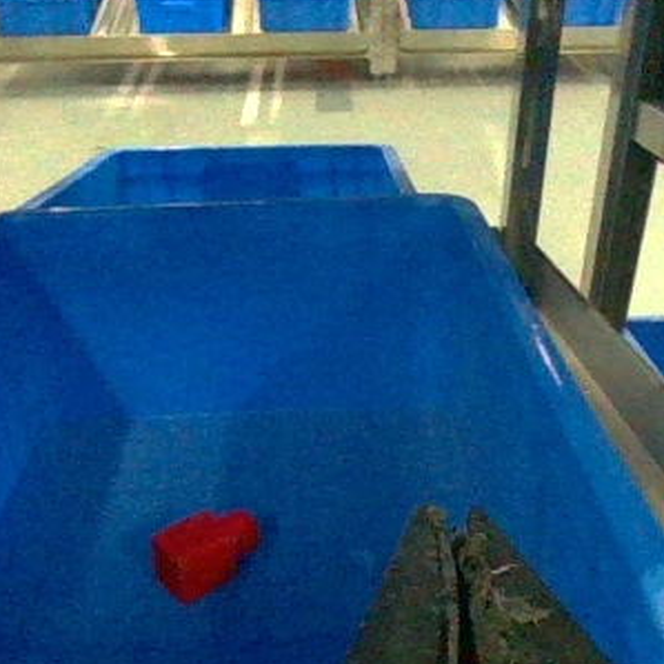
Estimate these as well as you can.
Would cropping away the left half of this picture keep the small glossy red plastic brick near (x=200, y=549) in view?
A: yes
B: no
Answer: B: no
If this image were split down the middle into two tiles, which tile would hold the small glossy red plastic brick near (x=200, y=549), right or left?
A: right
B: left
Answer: B: left
